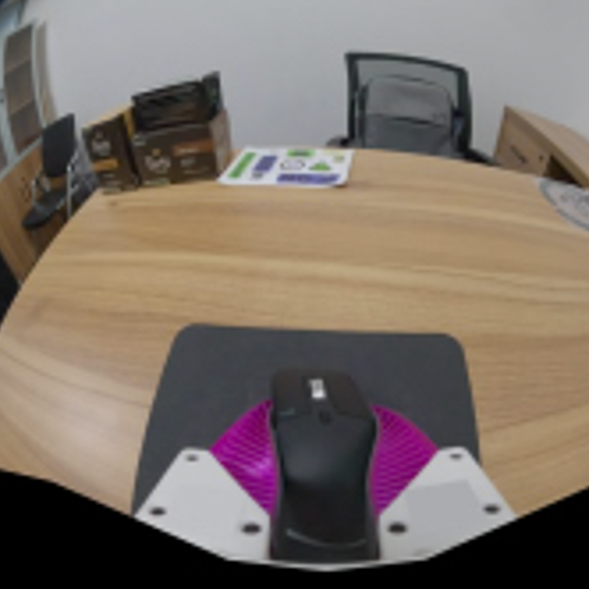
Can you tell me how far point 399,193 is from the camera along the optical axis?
1.341 ft

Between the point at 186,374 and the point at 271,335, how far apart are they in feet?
0.271

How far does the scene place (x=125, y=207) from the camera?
449 millimetres

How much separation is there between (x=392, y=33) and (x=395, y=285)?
57.84 inches

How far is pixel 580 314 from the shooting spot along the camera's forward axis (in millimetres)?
244

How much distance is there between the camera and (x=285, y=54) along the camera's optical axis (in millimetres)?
1204

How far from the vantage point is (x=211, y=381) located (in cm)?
24.4

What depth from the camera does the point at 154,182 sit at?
0.472m

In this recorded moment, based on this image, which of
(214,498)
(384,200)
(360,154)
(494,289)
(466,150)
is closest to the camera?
(214,498)

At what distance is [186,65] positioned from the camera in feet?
4.156

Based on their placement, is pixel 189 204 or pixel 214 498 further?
pixel 189 204

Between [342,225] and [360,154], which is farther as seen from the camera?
[360,154]

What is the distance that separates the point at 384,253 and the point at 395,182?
0.168 metres

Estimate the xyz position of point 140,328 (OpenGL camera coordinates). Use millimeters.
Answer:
(-158, -34, -287)

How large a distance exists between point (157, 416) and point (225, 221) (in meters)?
0.256

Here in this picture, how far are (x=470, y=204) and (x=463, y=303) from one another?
0.661 feet

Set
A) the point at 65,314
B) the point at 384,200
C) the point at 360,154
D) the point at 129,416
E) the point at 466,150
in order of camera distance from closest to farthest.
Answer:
the point at 129,416, the point at 65,314, the point at 384,200, the point at 360,154, the point at 466,150

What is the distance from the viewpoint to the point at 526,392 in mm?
205

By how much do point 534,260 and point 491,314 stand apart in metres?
0.131

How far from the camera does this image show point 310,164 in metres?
0.476

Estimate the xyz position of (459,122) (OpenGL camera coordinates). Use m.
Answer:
(0.496, 0.537, -0.752)

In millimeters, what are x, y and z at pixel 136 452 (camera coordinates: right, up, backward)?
(-133, -128, -205)
